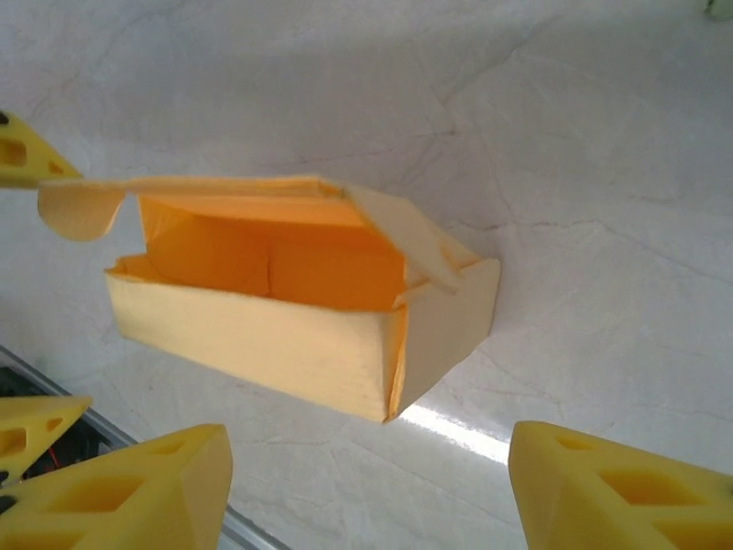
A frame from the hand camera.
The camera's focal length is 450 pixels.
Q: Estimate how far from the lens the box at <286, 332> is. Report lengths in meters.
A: 0.154 meters.
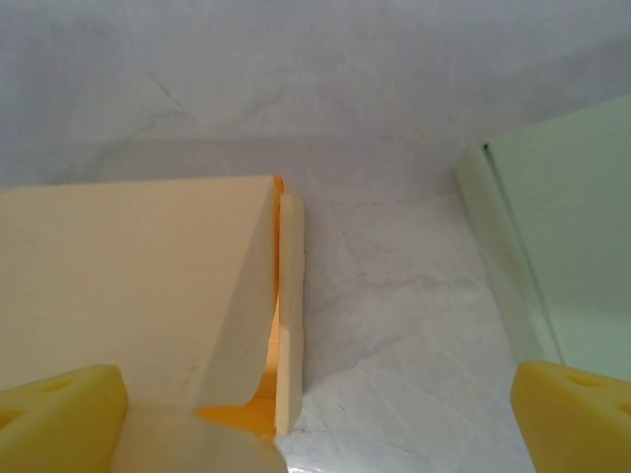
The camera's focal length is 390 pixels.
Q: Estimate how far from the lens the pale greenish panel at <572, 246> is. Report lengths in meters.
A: 0.141 meters.
